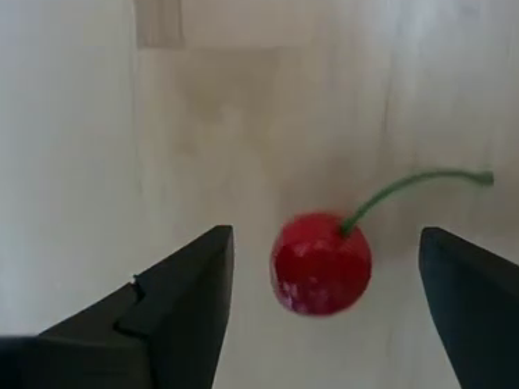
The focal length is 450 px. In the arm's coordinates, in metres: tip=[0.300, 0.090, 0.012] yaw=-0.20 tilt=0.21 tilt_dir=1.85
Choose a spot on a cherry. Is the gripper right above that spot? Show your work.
Cherry: at (321, 263)
Spot straight below the gripper: (329, 225)
Error right in the image: about -0.002 m
Error up in the image: about -0.009 m
Image right, in the arm's axes = (cos(yaw), sin(yaw)) = (cos(-0.20), sin(-0.20)) = (0.980, -0.199)
Image up, in the arm's axes = (-sin(yaw), cos(yaw)) = (0.199, 0.980)
Move = error right * image right + error up * image up = -0.002 * (0.980, -0.199) + (-0.009) * (0.199, 0.980) = (-0.004, -0.008) m
New position = tip + move = (0.300, 0.090) + (-0.004, -0.008) = (0.296, 0.082) m
Length of the move = sqrt((-0.004)^2 + (-0.008)^2) = 0.009 m
Lined up (within 0.02 m)? 0.009 < 0.02, so yes
